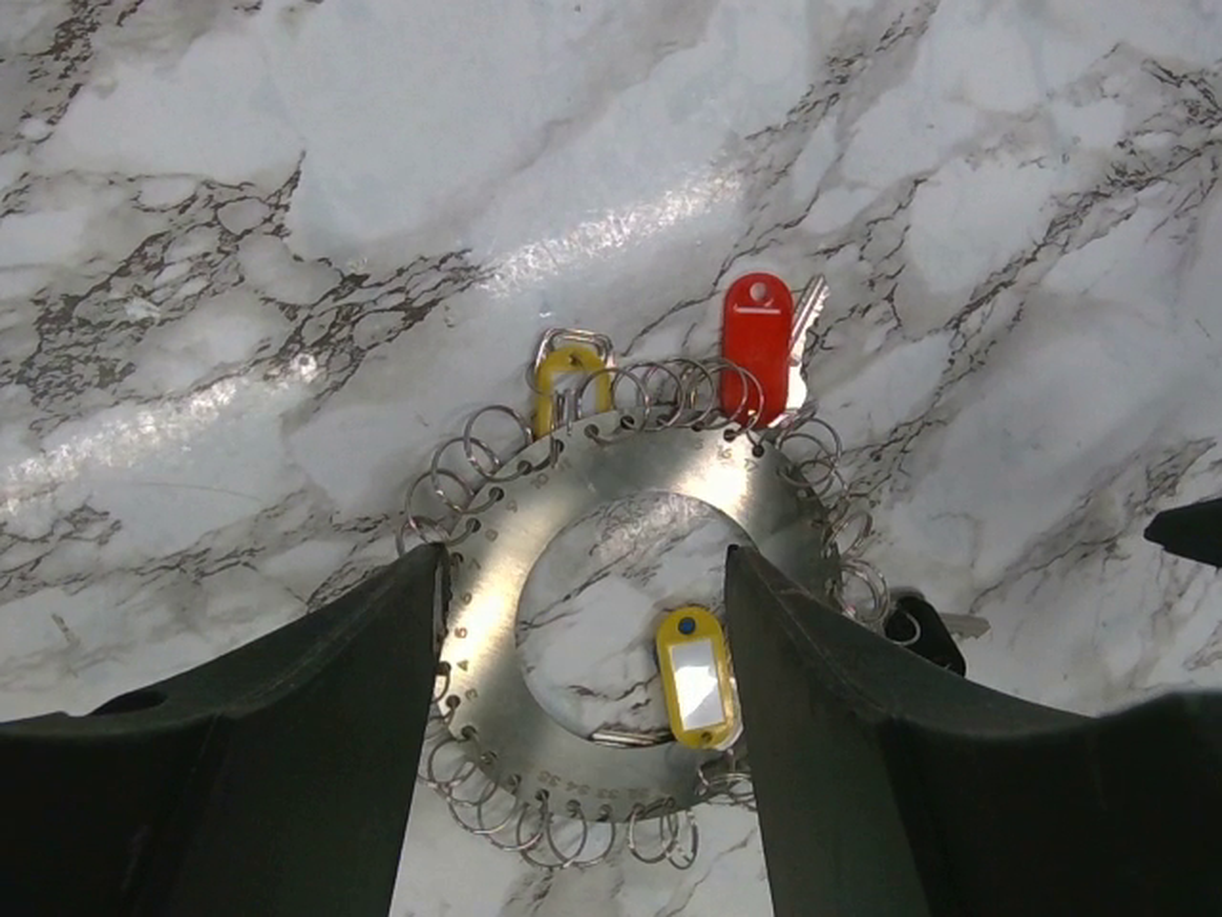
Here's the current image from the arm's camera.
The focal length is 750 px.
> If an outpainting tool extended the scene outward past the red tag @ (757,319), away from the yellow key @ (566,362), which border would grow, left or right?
right
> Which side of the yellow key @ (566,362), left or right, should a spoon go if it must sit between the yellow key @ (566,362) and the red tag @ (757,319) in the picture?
right
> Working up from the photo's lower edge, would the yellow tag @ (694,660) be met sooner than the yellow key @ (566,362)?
yes
